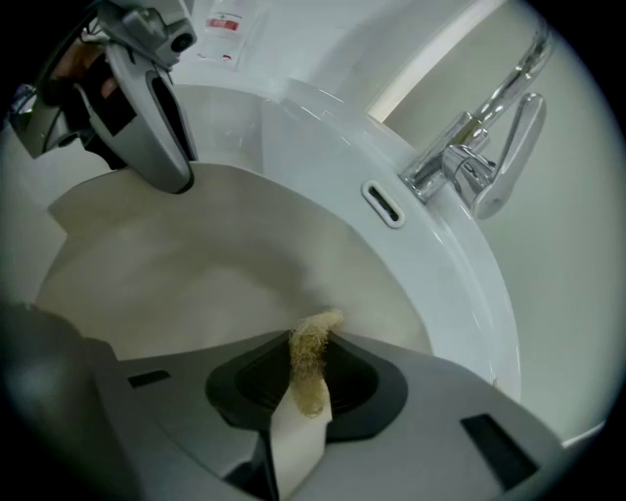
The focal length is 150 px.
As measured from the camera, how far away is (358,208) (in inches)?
5.58

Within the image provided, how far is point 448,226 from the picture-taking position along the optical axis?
148mm

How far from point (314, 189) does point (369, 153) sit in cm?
7.4

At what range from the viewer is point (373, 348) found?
7.0 cm

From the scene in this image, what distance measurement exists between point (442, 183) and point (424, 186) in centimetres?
2.0

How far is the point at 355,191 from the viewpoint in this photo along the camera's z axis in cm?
14.0

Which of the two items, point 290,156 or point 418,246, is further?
point 290,156

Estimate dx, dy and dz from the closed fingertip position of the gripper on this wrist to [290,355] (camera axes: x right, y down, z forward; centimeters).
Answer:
(-0.8, 1.5, -1.8)

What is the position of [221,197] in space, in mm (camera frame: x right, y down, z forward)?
(-75, -49, 109)

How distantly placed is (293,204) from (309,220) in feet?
0.067

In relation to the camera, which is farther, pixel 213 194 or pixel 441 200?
pixel 441 200

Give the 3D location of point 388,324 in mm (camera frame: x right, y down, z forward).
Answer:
(75, 67, 126)

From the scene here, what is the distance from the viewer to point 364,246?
138 mm

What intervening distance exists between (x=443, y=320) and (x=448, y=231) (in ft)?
0.341

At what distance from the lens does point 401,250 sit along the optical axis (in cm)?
12.3

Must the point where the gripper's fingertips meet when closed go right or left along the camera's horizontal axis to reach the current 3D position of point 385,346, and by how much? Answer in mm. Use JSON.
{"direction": "right", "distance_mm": 48}

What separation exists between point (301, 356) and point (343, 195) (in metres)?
0.150

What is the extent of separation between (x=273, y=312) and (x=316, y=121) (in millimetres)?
232

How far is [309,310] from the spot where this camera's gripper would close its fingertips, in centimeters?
5.0

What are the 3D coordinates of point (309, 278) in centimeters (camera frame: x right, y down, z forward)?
(-0.2, 2.5, 15.5)

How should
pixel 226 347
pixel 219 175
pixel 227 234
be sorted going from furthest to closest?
pixel 227 234, pixel 219 175, pixel 226 347

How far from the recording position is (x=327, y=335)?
9.6 centimetres

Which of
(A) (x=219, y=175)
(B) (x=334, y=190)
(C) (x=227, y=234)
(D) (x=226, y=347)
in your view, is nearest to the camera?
(D) (x=226, y=347)

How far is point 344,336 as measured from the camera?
0.095 m

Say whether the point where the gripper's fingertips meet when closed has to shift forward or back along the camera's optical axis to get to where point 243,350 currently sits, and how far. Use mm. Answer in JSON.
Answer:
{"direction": "back", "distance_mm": 40}

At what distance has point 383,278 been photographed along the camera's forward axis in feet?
0.432
